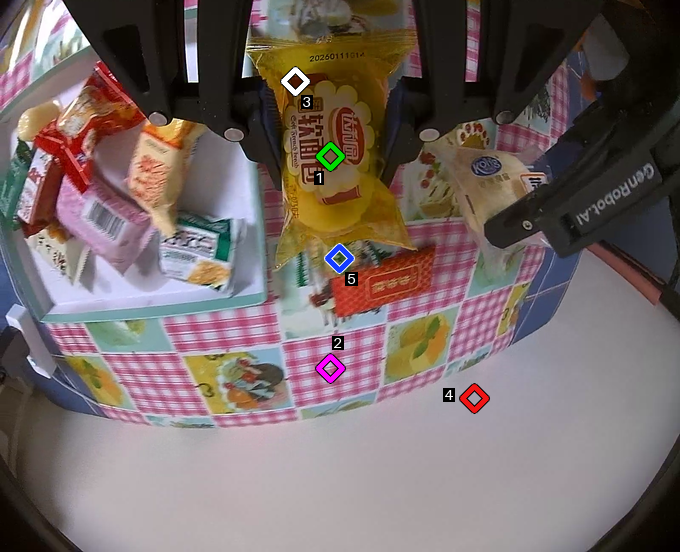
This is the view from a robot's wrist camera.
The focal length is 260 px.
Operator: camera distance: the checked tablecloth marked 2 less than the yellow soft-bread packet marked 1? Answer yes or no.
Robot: no
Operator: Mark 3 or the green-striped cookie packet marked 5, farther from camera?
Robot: the green-striped cookie packet marked 5
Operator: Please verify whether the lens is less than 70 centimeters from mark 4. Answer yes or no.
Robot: yes
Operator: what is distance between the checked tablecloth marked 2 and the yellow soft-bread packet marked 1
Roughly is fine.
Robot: roughly 28 centimeters
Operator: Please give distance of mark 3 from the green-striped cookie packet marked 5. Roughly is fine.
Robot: roughly 16 centimeters
